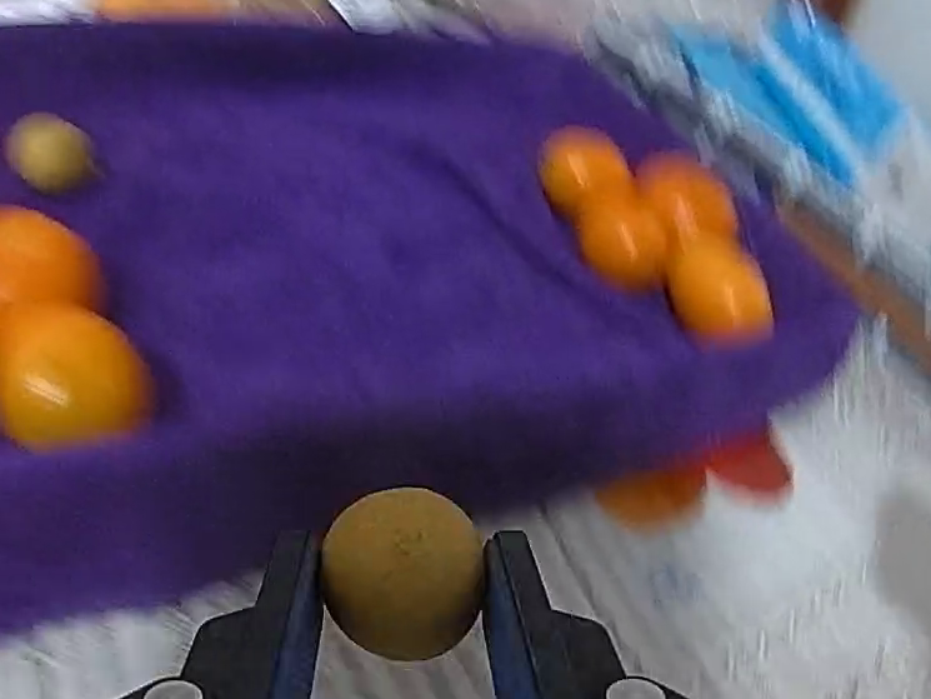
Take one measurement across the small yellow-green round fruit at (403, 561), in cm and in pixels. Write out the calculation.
Real size ~ 2.7 cm
Edge pixels: (403, 489), (403, 662)
Size in the image = 662 - 489 = 173 px
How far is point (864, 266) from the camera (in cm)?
28.9
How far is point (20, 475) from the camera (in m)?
0.117
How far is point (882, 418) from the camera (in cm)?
26.2
